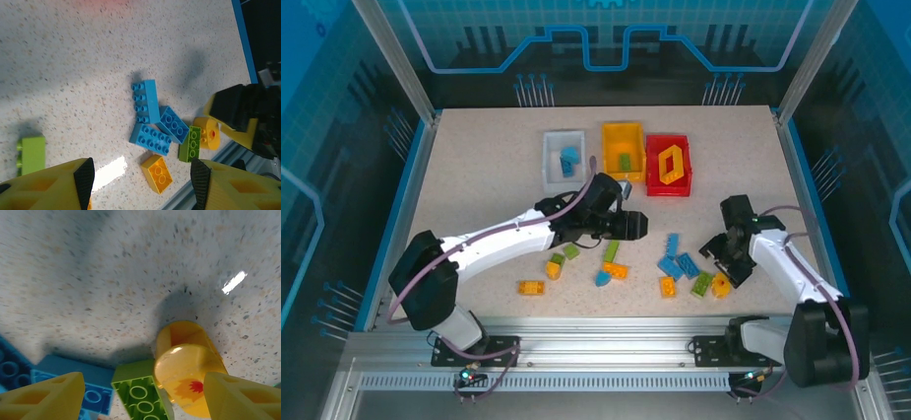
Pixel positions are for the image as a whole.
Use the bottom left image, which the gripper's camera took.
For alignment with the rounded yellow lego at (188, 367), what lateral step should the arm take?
Right 1.0 inches.
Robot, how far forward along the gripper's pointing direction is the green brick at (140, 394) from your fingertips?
0.9 inches.
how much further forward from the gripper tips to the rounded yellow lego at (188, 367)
0.3 inches.
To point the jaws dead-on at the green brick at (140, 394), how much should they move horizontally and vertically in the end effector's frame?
Left 0.1 inches, down 1.5 inches.
